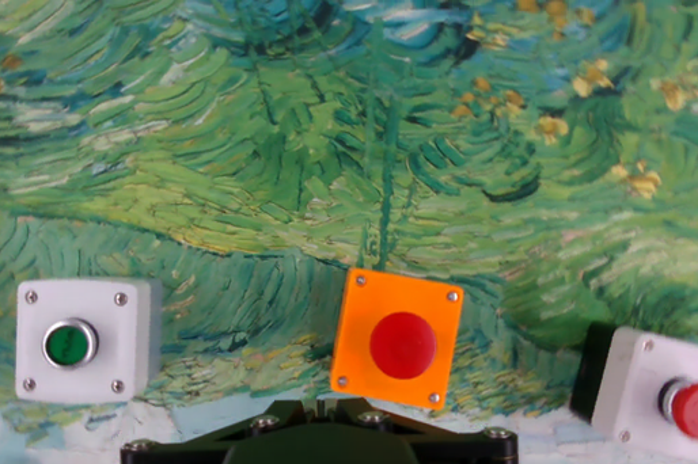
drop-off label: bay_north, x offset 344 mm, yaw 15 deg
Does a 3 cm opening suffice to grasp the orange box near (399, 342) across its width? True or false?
False.
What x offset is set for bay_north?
344 mm
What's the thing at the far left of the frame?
A white box with a green push button
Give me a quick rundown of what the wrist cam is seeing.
Three push-button boxes sit along the lower part of the view on a surface printed with a swirly, Van Gogh-style painting in greens and blues. Each box carries a single round button, and the one at the right runs out of frame. Part of the black gripper shows at the bottom edge.
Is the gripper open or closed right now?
Can't tell from this view, since only a dark part of it shows at the bottom edge.
